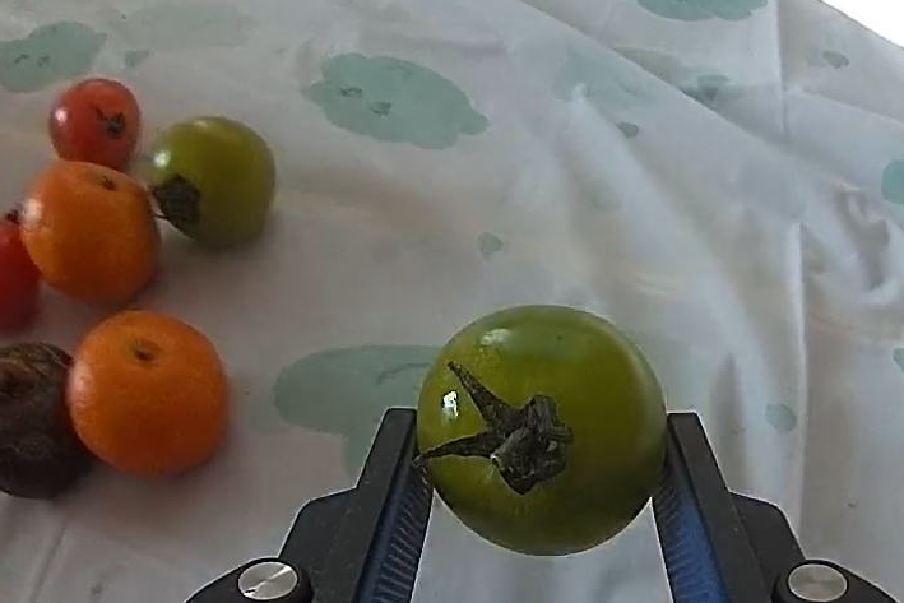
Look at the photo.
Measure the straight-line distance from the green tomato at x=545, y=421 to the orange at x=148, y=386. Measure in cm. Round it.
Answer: About 10 cm.
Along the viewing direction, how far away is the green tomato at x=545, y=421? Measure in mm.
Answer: It's roughly 101 mm from the lens.
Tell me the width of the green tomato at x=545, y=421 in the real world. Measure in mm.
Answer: About 35 mm across.
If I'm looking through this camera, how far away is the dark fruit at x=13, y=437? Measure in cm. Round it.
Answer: Approximately 14 cm.
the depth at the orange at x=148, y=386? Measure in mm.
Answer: Approximately 149 mm.
